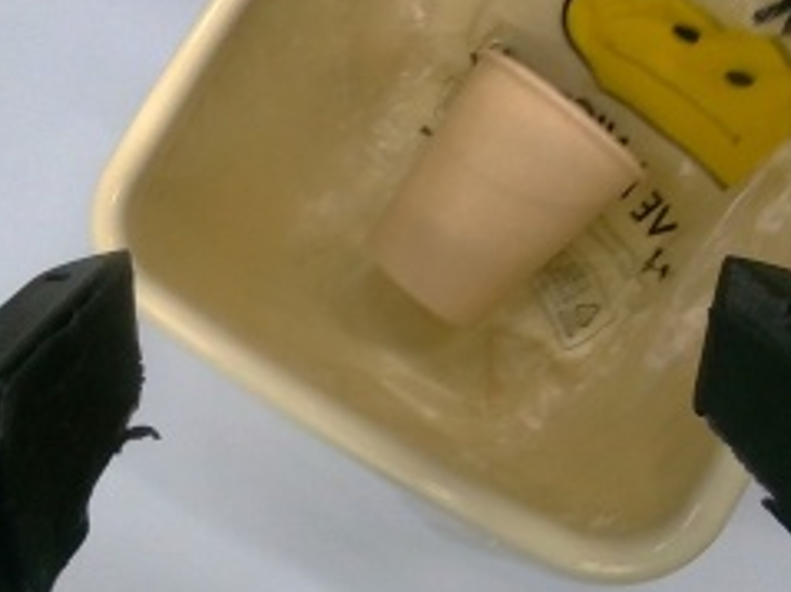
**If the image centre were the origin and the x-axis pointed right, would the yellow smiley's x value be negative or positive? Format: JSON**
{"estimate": "positive"}

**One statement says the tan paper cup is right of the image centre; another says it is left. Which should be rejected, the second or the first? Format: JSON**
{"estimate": "the second"}

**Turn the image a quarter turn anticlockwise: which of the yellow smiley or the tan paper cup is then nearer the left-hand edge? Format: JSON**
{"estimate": "the yellow smiley"}

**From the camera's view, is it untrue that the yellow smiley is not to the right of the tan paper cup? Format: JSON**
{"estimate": "yes"}

